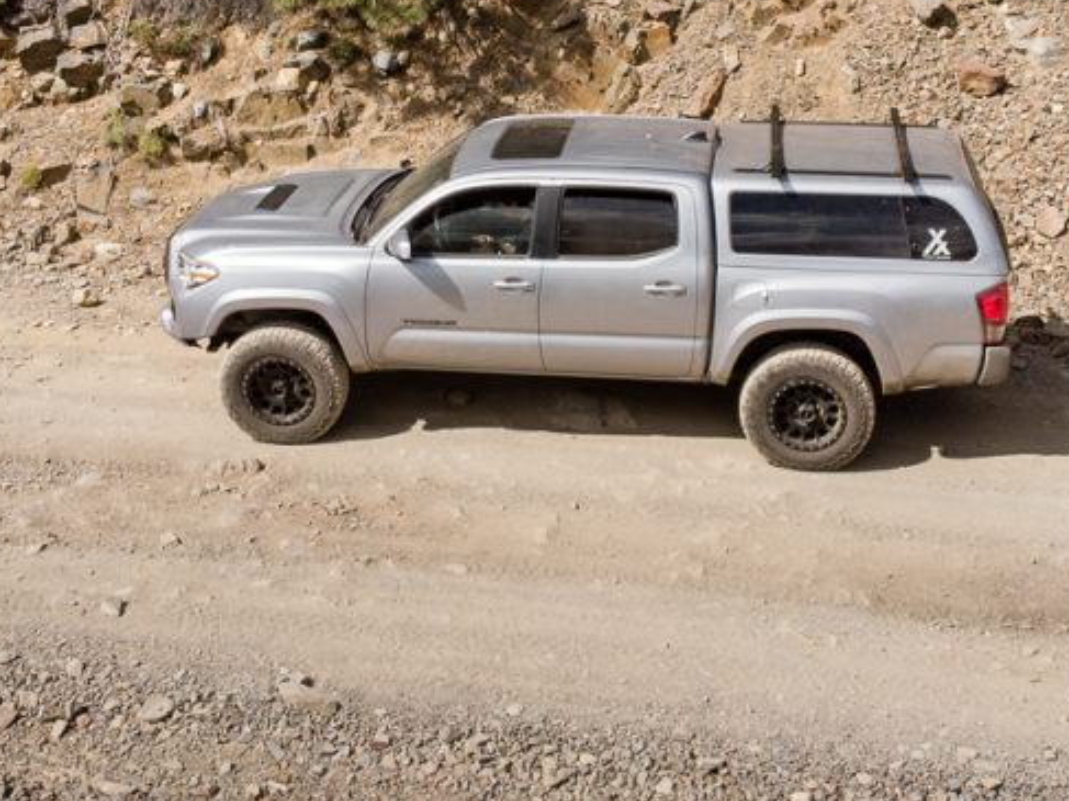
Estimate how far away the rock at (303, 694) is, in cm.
573.0
